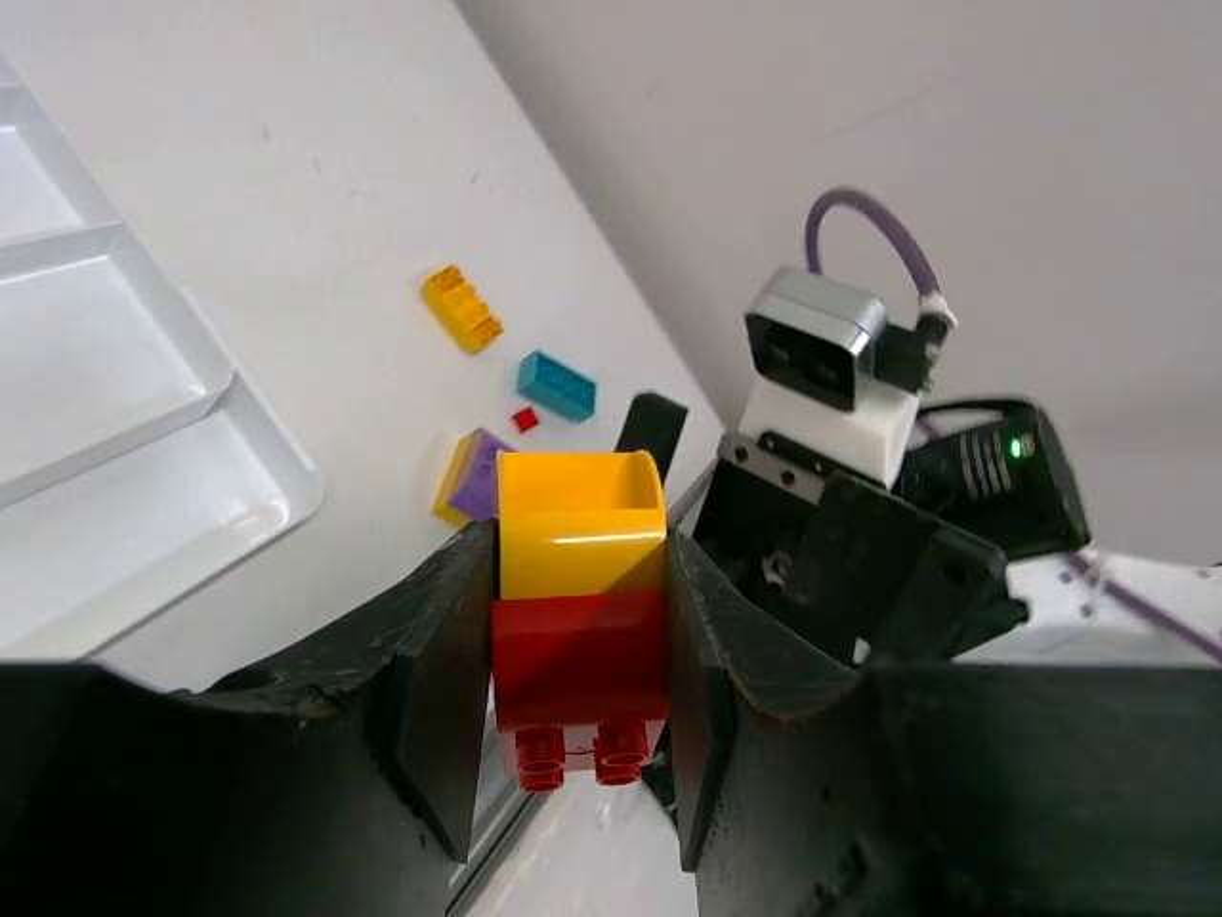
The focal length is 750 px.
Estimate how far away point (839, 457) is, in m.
0.271
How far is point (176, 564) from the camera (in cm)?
37.5
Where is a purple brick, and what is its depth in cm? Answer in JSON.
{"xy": [470, 478], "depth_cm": 47.9}
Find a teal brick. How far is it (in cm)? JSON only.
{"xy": [556, 384], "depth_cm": 58.9}
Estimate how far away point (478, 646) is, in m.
0.126
